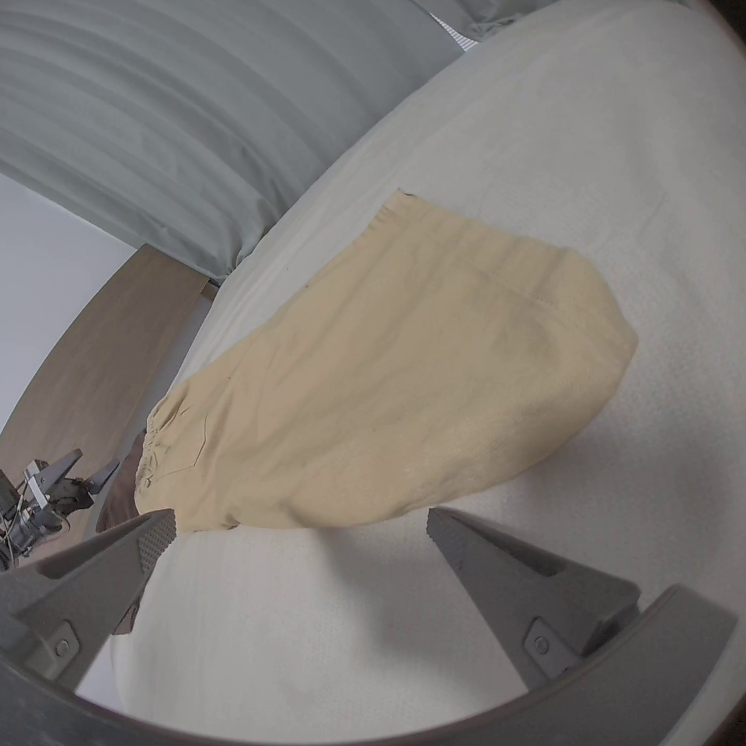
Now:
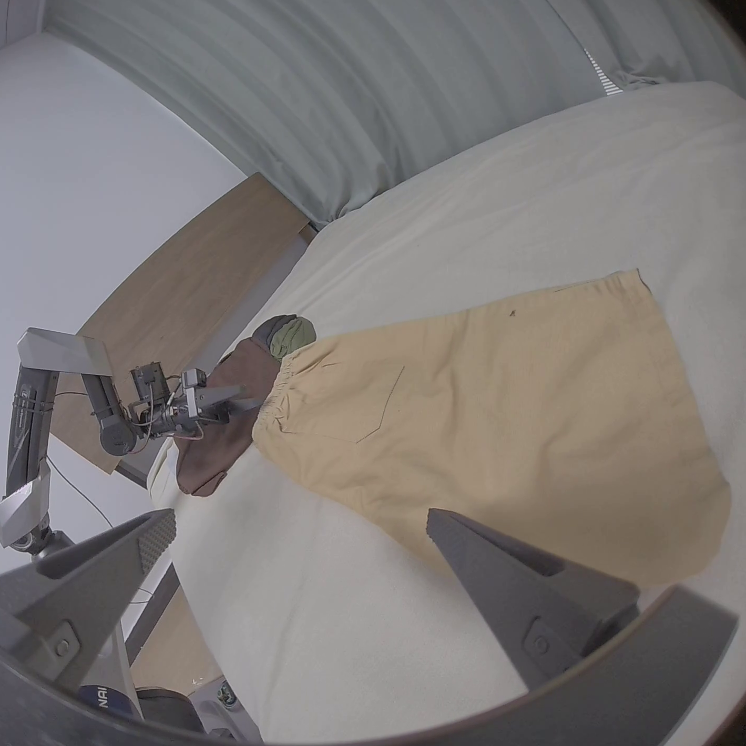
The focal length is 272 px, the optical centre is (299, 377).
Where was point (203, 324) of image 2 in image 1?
[116, 418]
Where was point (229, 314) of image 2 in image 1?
[142, 399]
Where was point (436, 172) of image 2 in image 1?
[312, 190]
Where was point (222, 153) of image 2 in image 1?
[107, 232]
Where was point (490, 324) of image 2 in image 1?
[357, 347]
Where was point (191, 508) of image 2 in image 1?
[121, 643]
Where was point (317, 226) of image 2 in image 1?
[217, 282]
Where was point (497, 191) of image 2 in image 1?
[363, 177]
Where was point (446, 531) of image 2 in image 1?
on the gripper
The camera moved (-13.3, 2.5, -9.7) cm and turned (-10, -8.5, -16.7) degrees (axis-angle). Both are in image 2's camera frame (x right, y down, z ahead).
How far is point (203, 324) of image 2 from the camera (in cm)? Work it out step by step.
Same point in image 1: (116, 418)
Lens distortion: too large to triangulate
Depth by eye ≈ 104.0 cm
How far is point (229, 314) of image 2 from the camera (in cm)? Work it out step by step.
Same point in image 1: (142, 399)
Lens distortion: too large to triangulate
Depth by eye ≈ 111.3 cm
